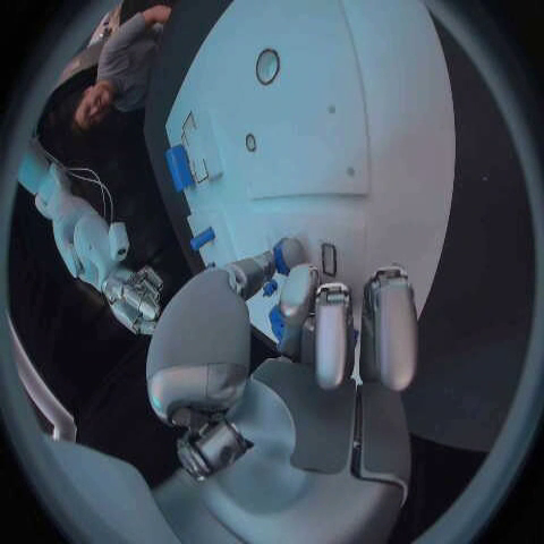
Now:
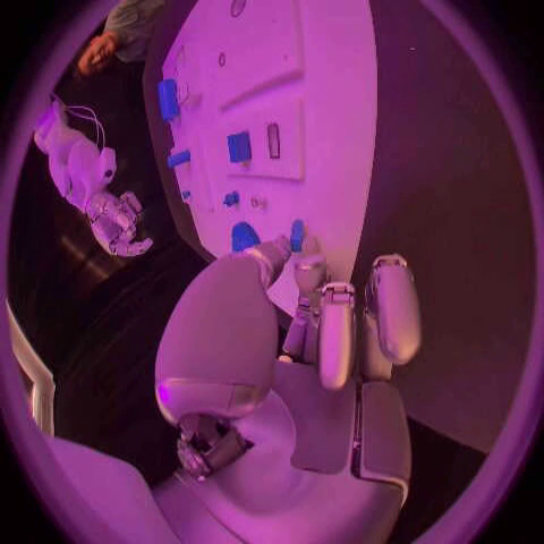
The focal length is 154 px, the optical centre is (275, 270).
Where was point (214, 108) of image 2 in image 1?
[243, 193]
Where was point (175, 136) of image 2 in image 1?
[190, 202]
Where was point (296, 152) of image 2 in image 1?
[354, 276]
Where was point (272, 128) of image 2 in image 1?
[328, 248]
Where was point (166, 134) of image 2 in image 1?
[178, 195]
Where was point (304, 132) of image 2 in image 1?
[364, 256]
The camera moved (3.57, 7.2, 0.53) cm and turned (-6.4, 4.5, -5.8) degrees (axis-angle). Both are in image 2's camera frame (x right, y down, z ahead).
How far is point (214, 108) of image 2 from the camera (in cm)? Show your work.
In image 1: (243, 193)
Lens distortion: too large to triangulate
Depth ~ 13.8 cm
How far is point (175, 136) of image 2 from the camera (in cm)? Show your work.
In image 1: (190, 202)
Lens distortion: too large to triangulate
Depth ~ 23.6 cm
